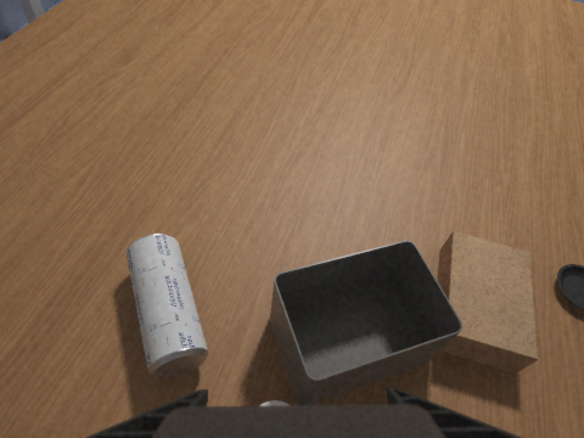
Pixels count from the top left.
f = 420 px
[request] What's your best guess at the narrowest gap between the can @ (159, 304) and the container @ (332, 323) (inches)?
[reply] 2.7
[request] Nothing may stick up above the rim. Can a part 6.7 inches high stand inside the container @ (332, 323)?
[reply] Nope.
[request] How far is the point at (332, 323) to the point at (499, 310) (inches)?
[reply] 6.6
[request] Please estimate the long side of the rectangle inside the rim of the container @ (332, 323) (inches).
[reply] 5.6
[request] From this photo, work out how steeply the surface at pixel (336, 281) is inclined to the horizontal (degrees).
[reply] 90
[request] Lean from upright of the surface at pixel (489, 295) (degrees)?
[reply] 90
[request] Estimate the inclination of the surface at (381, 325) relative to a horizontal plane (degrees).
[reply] 0
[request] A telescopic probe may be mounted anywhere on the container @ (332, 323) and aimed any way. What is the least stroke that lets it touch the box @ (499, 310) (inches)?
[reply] 0.2
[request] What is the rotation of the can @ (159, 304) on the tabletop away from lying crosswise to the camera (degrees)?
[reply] 69
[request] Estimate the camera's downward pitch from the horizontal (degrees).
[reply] 53
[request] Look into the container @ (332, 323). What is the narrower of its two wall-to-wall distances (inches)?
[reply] 3.8
